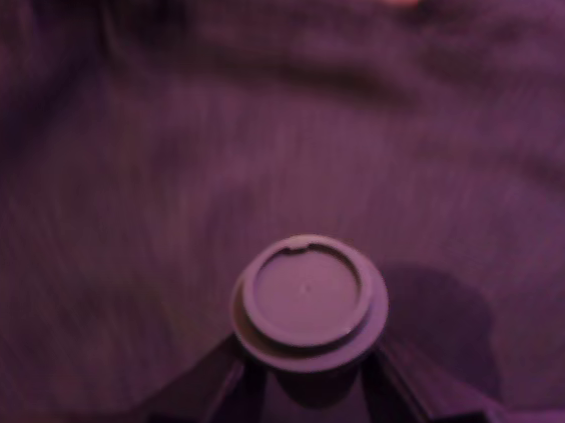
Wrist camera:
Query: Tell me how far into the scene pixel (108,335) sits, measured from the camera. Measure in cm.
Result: ~16.8 cm
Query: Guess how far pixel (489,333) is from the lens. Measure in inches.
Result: ~7.5 in
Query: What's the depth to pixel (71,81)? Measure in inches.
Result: ~9.6 in
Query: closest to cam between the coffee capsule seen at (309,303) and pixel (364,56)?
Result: the coffee capsule seen at (309,303)
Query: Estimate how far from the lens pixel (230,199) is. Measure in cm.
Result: ~22.1 cm
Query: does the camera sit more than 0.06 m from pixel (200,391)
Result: yes
